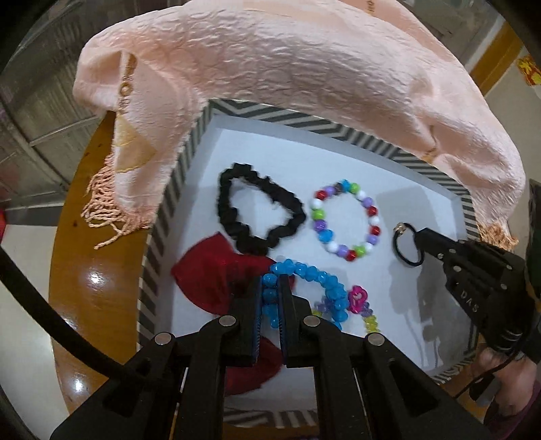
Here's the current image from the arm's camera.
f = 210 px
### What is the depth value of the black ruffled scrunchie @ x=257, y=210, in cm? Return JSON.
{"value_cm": 15.7}

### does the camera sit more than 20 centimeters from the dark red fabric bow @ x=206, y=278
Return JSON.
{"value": false}

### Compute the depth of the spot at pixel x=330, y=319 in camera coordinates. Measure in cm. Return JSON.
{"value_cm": 13.2}

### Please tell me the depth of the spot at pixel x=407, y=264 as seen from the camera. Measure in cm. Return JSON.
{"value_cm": 16.7}

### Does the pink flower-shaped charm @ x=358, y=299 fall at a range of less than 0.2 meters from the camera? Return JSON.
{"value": true}

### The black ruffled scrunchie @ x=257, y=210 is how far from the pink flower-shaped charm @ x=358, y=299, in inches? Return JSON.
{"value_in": 4.1}

